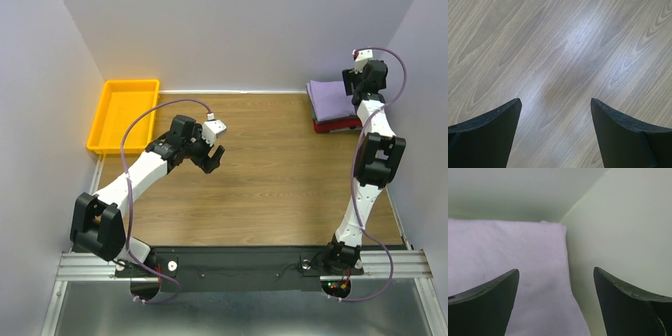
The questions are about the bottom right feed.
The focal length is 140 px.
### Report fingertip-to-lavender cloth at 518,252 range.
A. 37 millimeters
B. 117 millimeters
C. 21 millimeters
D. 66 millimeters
B

